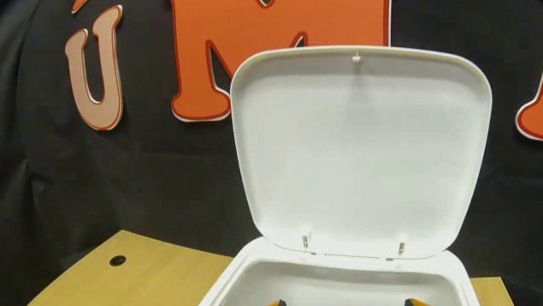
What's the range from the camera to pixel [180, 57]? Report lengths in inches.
Depth: 14.9 inches.
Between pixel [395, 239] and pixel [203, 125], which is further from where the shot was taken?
That would be pixel [203, 125].
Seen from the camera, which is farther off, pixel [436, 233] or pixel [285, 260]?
Pixel [285, 260] is deeper.
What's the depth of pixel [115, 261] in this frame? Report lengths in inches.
24.5 inches or so.
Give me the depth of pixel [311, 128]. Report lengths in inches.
Roughly 7.8 inches.
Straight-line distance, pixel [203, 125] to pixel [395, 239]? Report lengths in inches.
My estimate is 13.3 inches.
